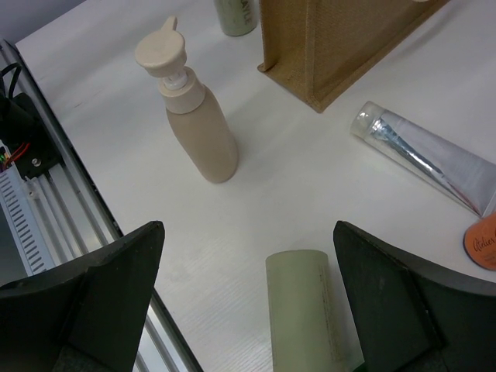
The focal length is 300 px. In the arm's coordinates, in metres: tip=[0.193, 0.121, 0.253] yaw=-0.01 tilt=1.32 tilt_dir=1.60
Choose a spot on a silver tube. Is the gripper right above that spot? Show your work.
Silver tube: pixel (462, 174)
Spot straight below the gripper: (276, 284)
Error right in the picture ≈ 0.233 m
Error up in the picture ≈ 0.130 m
Picture right, in the arm's axes = (cos(yaw), sin(yaw)) = (cos(-0.01), sin(-0.01)) = (1.000, -0.010)
Picture up, in the arm's axes = (-sin(yaw), cos(yaw)) = (0.010, 1.000)
Move = error right × picture right + error up × picture up = 0.233 × (1.000, -0.010) + 0.130 × (0.010, 1.000) = (0.234, 0.128) m
New position = tip + move = (0.193, 0.121) + (0.234, 0.128) = (0.427, 0.249) m
Distance to move = √(0.234² + 0.128²) = 0.267 m
Lined up (within 0.02 m)? 0.267 ≥ 0.02, so no
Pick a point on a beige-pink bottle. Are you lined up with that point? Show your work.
Beige-pink bottle: pixel (195, 115)
Spot straight below the gripper: (276, 284)
Error right in the picture ≈ -0.075 m
Error up in the picture ≈ 0.165 m
Picture right, in the arm's axes = (cos(yaw), sin(yaw)) = (cos(-0.01), sin(-0.01)) = (1.000, -0.010)
Picture up, in the arm's axes = (-sin(yaw), cos(yaw)) = (0.010, 1.000)
Move = error right × picture right + error up × picture up = -0.075 × (1.000, -0.010) + 0.165 × (0.010, 1.000) = (-0.073, 0.166) m
New position = tip + move = (0.193, 0.121) + (-0.073, 0.166) = (0.120, 0.287) m
Distance to move = √((-0.073)² + 0.166²) = 0.181 m
Lined up (within 0.02 m)? 0.181 ≥ 0.02, so no
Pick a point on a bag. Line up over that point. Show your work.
Bag: pixel (321, 43)
Spot straight below the gripper: (276, 284)
Error right in the picture ≈ 0.069 m
Error up in the picture ≈ 0.270 m
Picture right, in the arm's axes = (cos(yaw), sin(yaw)) = (cos(-0.01), sin(-0.01)) = (1.000, -0.010)
Picture up, in the arm's axes = (-sin(yaw), cos(yaw)) = (0.010, 1.000)
Move = error right × picture right + error up × picture up = 0.069 × (1.000, -0.010) + 0.270 × (0.010, 1.000) = (0.072, 0.269) m
New position = tip + move = (0.193, 0.121) + (0.072, 0.269) = (0.265, 0.390) m
Distance to move = √(0.072² + 0.269²) = 0.278 m
Already lined up (within 0.02 m)? 0.278 ≥ 0.02, so no
